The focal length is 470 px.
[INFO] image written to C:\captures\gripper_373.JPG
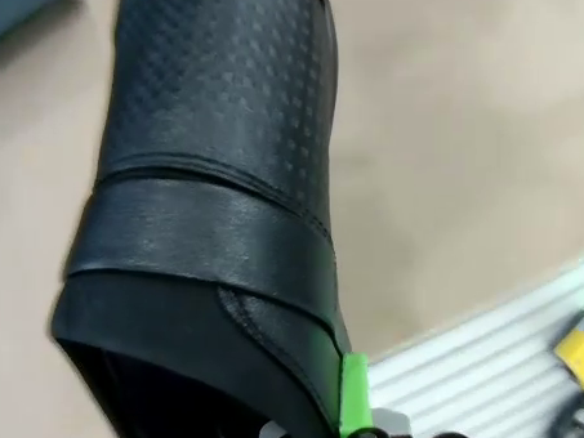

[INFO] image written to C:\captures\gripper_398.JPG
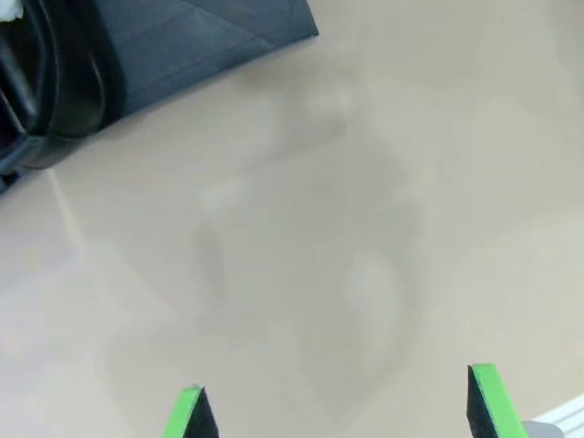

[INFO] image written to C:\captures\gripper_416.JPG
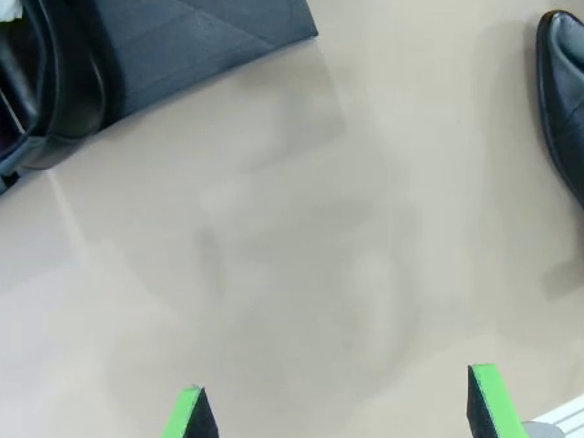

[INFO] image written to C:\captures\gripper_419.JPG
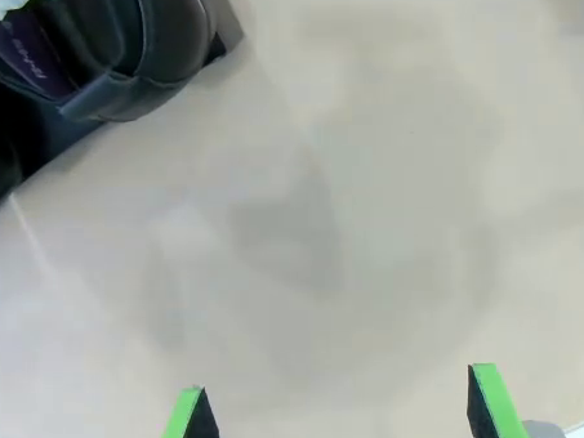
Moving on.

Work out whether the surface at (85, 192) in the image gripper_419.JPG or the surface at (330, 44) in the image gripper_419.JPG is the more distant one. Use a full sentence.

Of the surface at (85, 192) in the image gripper_419.JPG and the surface at (330, 44) in the image gripper_419.JPG, the more distant from the viewpoint is the surface at (85, 192) in the image gripper_419.JPG.

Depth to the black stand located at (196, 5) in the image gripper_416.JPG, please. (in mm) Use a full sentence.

The camera depth at the black stand located at (196, 5) in the image gripper_416.JPG is 250 millimeters.

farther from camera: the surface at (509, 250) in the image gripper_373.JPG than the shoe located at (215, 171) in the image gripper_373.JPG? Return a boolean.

True

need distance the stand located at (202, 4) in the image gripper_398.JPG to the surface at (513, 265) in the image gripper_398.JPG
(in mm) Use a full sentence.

From the stand located at (202, 4) in the image gripper_398.JPG to the surface at (513, 265) in the image gripper_398.JPG it is 299 millimeters.

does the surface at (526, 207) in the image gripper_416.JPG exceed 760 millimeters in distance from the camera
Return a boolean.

False

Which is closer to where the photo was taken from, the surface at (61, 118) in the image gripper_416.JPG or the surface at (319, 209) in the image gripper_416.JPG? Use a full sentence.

Of the surface at (61, 118) in the image gripper_416.JPG and the surface at (319, 209) in the image gripper_416.JPG, nearest the camera position is the surface at (61, 118) in the image gripper_416.JPG.

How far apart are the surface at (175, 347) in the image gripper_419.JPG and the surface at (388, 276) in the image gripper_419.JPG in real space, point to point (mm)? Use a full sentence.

The surface at (175, 347) in the image gripper_419.JPG and the surface at (388, 276) in the image gripper_419.JPG sit about 174 millimeters from each other.

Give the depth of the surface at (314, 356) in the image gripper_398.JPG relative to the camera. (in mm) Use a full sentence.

The surface at (314, 356) in the image gripper_398.JPG sits 364 millimeters from the camera.

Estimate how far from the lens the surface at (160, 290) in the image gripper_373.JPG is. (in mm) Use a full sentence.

The range from the camera to the surface at (160, 290) in the image gripper_373.JPG is 91 millimeters.

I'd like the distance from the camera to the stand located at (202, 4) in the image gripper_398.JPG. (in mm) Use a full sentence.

The stand located at (202, 4) in the image gripper_398.JPG is at a depth of 250 millimeters.

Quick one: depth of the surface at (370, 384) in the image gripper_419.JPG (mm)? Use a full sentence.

Measured from the camera, the surface at (370, 384) in the image gripper_419.JPG is 340 millimeters away.

